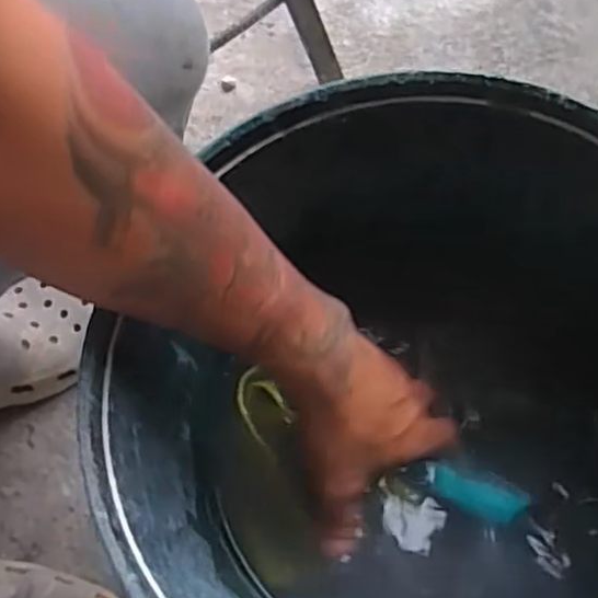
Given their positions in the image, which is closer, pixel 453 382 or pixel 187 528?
pixel 187 528

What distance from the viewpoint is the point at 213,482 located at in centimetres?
47.8

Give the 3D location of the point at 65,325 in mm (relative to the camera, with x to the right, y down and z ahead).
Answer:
(-203, 24, 675)

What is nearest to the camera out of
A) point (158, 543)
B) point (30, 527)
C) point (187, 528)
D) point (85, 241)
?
point (85, 241)

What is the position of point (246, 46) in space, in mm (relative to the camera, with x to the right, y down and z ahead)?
(-52, -261, 786)

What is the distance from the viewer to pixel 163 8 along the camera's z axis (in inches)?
15.28

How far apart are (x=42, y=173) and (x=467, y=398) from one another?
305 millimetres

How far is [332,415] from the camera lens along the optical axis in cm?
37.8

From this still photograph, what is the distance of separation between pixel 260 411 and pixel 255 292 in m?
0.172

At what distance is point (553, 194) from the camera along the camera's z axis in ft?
1.353

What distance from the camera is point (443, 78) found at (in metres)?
0.369

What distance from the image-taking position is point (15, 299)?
679 millimetres

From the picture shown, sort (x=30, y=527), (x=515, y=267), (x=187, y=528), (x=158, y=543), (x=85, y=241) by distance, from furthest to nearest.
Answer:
(x=30, y=527) > (x=515, y=267) > (x=187, y=528) > (x=158, y=543) > (x=85, y=241)

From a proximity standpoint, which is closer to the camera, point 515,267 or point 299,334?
point 299,334

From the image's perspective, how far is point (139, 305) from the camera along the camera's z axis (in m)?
0.318

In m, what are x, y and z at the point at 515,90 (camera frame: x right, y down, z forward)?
(0.107, -0.103, 0.362)

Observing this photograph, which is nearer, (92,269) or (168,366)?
(92,269)

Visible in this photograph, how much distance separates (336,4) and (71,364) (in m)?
0.450

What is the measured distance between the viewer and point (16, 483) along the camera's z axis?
0.667 meters

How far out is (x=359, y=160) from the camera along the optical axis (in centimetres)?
42.3

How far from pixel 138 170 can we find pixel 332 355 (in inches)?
5.37

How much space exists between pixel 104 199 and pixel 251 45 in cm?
55.6

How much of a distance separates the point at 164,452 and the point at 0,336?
0.982 feet
